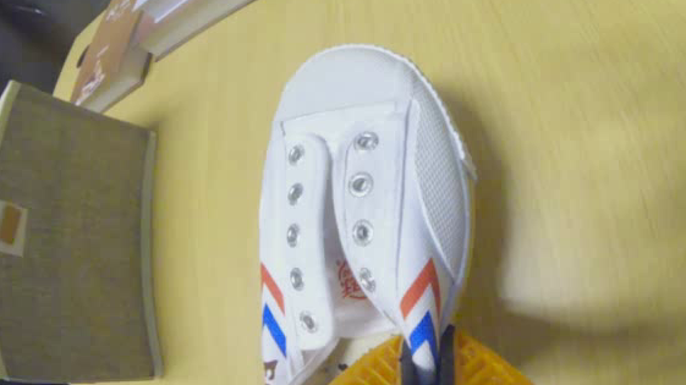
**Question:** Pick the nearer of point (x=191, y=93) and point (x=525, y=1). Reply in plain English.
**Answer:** Point (x=525, y=1) is in front.

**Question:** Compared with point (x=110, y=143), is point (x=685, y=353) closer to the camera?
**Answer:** yes

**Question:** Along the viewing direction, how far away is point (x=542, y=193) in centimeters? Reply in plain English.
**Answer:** Depth: 20.3 cm.

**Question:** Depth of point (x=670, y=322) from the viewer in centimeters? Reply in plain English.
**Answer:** That's 15.0 cm.

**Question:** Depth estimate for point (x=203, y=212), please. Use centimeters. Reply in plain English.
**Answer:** About 34.3 cm.

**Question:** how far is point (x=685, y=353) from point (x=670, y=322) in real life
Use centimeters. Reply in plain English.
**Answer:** Just about 2.6 cm.

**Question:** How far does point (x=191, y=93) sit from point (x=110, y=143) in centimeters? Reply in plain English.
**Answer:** roughly 10.5 cm

